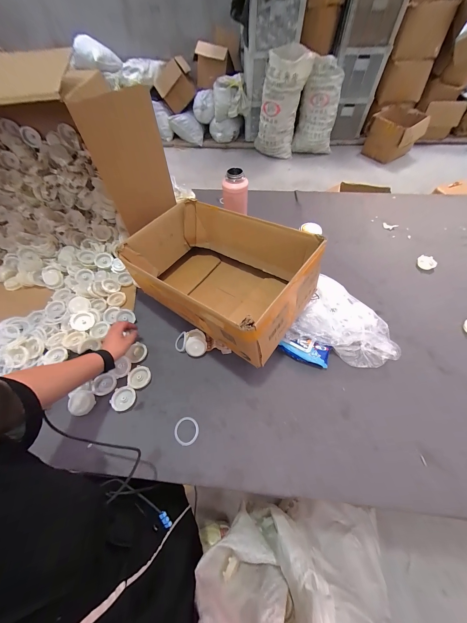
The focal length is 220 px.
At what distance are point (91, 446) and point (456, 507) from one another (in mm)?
783

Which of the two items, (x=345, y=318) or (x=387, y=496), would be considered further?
(x=345, y=318)

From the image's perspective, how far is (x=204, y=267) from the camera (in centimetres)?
81.3

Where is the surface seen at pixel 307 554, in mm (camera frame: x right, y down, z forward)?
(187, 613, 557)

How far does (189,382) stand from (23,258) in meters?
0.77

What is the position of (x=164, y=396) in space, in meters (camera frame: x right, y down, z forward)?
(-0.180, 0.221, 0.573)

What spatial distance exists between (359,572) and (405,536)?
13.85 inches

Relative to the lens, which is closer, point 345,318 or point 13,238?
point 345,318

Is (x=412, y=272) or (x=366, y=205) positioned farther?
(x=366, y=205)

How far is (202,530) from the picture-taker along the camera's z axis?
94.1cm

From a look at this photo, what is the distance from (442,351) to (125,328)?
906 millimetres

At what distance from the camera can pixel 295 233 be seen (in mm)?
574

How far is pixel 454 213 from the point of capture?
982 mm

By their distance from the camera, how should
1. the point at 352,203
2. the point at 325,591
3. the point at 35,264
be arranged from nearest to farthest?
the point at 325,591, the point at 35,264, the point at 352,203

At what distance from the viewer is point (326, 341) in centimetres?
61.1

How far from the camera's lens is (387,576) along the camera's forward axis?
0.88 m

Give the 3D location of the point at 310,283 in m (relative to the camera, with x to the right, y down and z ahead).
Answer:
(0.200, -0.073, 0.573)

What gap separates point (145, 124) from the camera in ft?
2.75

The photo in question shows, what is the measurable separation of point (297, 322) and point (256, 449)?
0.34 m

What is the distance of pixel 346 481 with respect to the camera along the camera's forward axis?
0.47 m

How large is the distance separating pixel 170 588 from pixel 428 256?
116.6 centimetres

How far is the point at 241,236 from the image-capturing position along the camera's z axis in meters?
0.69

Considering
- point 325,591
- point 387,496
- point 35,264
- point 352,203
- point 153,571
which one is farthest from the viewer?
point 352,203
